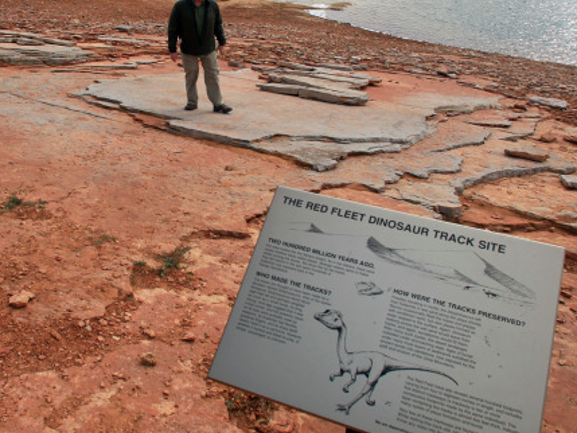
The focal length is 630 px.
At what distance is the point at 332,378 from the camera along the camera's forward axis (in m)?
2.72

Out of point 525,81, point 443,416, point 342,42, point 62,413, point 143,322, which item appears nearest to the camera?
point 443,416

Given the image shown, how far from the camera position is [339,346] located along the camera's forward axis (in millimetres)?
2737

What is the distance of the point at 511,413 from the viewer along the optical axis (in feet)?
8.83

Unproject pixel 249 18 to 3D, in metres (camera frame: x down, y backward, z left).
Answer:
(-6.26, -19.36, 1.24)

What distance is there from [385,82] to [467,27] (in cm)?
986

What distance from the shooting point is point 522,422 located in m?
2.68

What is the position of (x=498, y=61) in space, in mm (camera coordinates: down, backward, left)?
(-3878, -16154, -5061)

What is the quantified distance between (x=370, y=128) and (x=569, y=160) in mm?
2428

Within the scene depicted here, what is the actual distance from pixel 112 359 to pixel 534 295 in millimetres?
2489

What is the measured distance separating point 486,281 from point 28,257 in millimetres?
3364

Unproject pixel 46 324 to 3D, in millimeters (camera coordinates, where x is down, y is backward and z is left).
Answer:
(725, -4142, 1626)

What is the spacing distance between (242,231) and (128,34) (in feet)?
33.5

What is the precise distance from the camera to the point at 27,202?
5.38 meters

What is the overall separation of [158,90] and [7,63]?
2.86m

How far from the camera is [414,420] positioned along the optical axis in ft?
8.70

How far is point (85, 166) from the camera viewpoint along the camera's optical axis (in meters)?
6.16

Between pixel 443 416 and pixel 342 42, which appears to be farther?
pixel 342 42

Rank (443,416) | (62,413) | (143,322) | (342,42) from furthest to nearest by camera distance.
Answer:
(342,42), (143,322), (62,413), (443,416)

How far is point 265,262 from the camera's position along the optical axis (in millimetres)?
2994

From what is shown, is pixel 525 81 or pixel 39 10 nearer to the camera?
pixel 525 81

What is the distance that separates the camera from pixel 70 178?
19.3 feet

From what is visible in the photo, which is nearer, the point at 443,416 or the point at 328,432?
the point at 443,416
